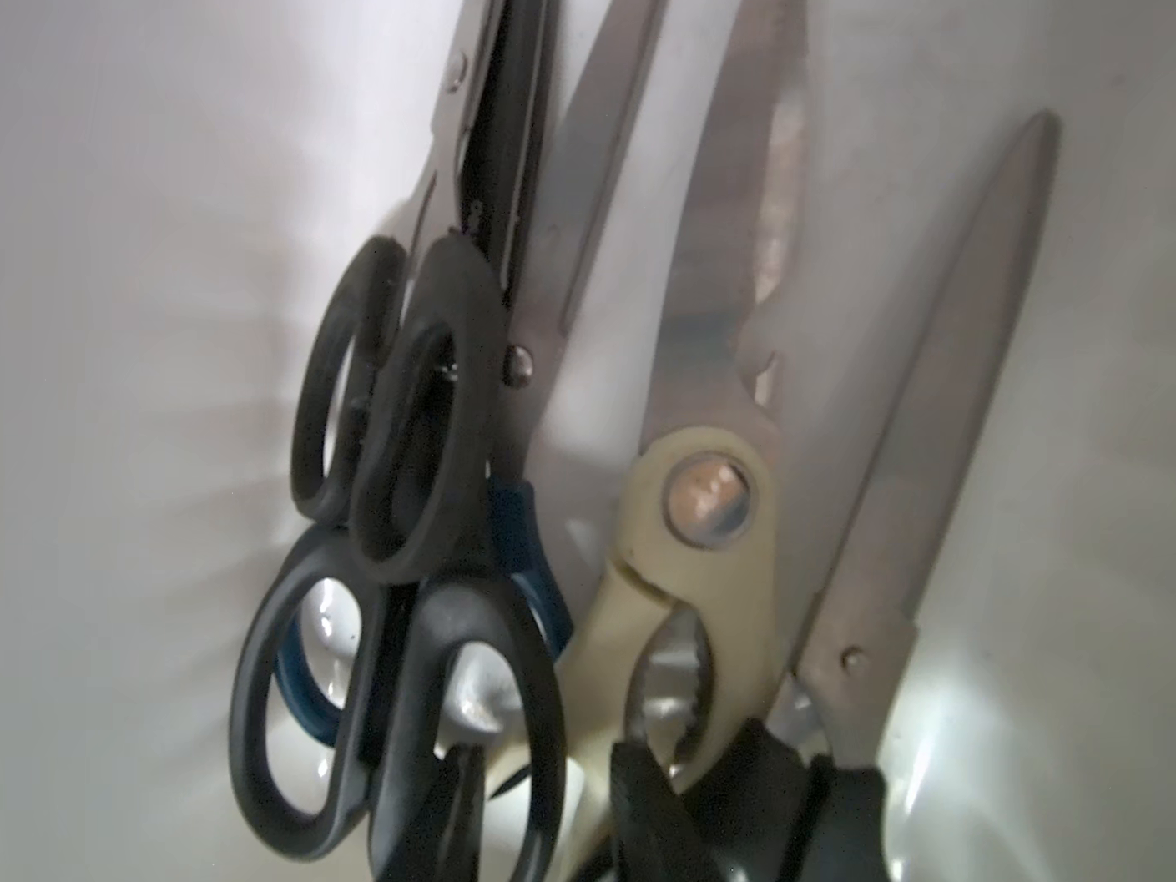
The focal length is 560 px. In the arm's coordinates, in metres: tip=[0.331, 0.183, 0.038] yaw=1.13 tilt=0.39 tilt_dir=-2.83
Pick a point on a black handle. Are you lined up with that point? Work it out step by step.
Black handle: at (406, 703)
Going straight down, the gripper lands at: (541, 770)
Offset right in the picture ≈ -0.027 m
Offset up in the picture ≈ 0.006 m
Picture right, in the arm's axes = (cos(yaw), sin(yaw)) = (cos(1.13), sin(1.13)) = (0.427, 0.904)
Picture up, in the arm's axes = (-sin(yaw), cos(yaw)) = (-0.904, 0.427)
Move = offset right * picture right + offset up * picture up = -0.027 * (0.427, 0.904) + 0.006 * (-0.904, 0.427) = (-0.017, -0.022) m
New position = tip + move = (0.331, 0.183) + (-0.017, -0.022) = (0.314, 0.161) m
Distance to move = sqrt((-0.017)^2 + (-0.022)^2) = 0.028 m
Lined up (within 0.02 m)? 0.028 >= 0.02, so no
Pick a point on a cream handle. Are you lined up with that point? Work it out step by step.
Cream handle: at (737, 599)
Going straight down, the gripper lands at: (541, 770)
Offset right in the picture ≈ 0.030 m
Offset up in the picture ≈ 0.027 m
Picture right, in the arm's axes = (cos(yaw), sin(yaw)) = (cos(1.13), sin(1.13)) = (0.427, 0.904)
Picture up, in the arm's axes = (-sin(yaw), cos(yaw)) = (-0.904, 0.427)
Move = offset right * picture right + offset up * picture up = 0.030 * (0.427, 0.904) + 0.027 * (-0.904, 0.427) = (-0.012, 0.039) m
New position = tip + move = (0.331, 0.183) + (-0.012, 0.039) = (0.319, 0.222) m
Distance to move = sqrt((-0.012)^2 + 0.039^2) = 0.041 m
Lined up (within 0.02 m)? 0.041 >= 0.02, so no
